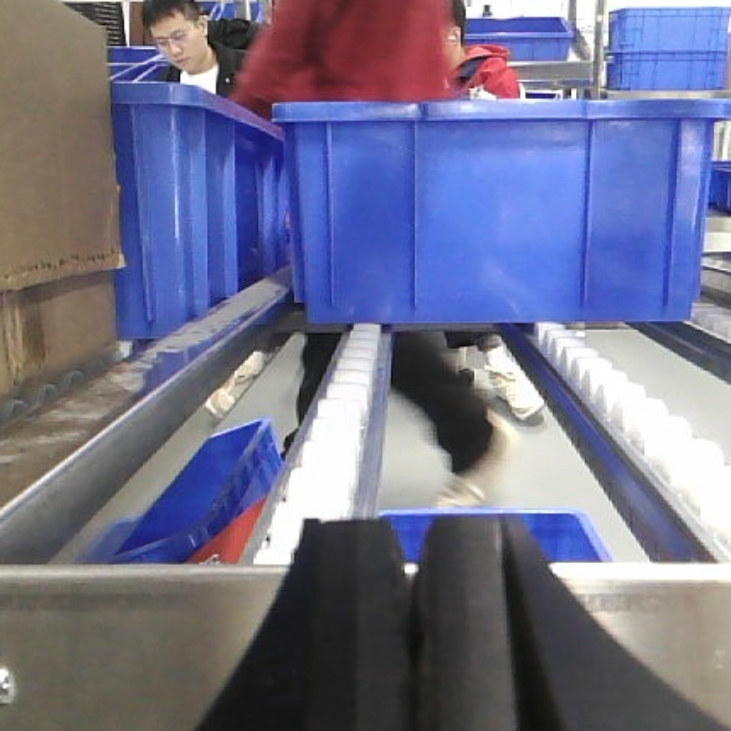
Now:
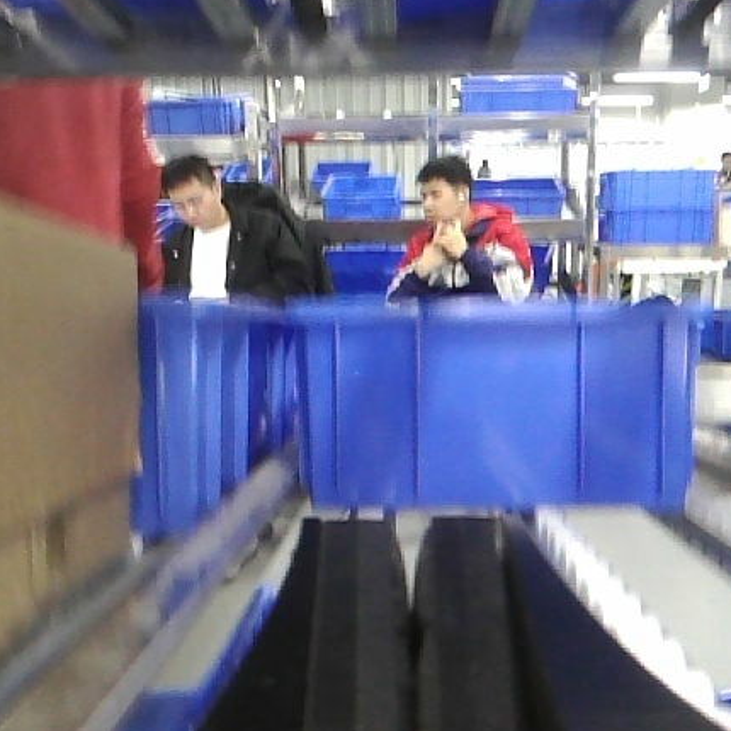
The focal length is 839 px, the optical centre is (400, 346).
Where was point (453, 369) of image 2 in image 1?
[453, 176]
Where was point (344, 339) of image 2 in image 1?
[336, 137]
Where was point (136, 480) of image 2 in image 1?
[121, 281]
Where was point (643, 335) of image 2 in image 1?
[656, 139]
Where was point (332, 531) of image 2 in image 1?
on the gripper
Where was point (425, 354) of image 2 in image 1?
[424, 159]
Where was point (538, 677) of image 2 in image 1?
on the gripper
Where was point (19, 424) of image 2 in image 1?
out of view
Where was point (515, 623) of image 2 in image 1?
on the gripper
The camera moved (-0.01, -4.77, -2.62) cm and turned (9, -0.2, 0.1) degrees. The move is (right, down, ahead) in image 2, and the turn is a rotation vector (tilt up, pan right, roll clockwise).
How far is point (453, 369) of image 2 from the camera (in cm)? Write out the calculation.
Same point in image 1: (453, 176)
Lens distortion: small
Without the rotation = (453, 176) rotated by (-9, 0.2, -0.1) degrees = (455, 310)
Disparity in y = 310 - 369 = -59 px
Pixels from centre = 310 - 346 = -36 px
Depth = (focal length * move down - pixels from centre * move ahead) / disparity = (839 * (-4.77) - (-36) * (-2.62)) / (-59) = (-4002.03 - 94.32) / (-59) = -4096.35 / (-59) = 69.4 cm
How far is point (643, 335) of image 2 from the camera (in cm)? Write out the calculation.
Same point in image 1: (656, 139)
Lens distortion: small
Without the rotation = (656, 139) rotated by (-9, 0.2, -0.1) degrees = (652, 274)
Disparity in y = 274 - 335 = -61 px
Pixels from centre = 274 - 346 = -72 px
Depth = (focal length * move down - pixels from centre * move ahead) / disparity = (839 * (-4.77) - (-72) * (-2.62)) / (-61) = (-4002.03 - 188.64) / (-61) = -4190.67 / (-61) = 68.7 cm
